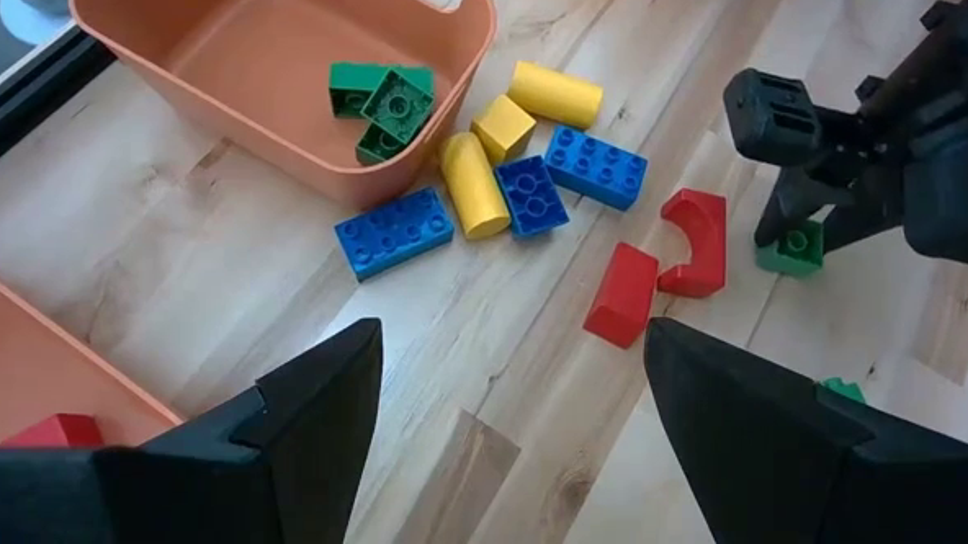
Question: how far is the hand from the orange bin @ 249,54 at the finger tips
Answer in centimetres. Reply in plain English.
Answer: Measured at the fingertips, my distance to the orange bin @ 249,54 is 33.5 centimetres.

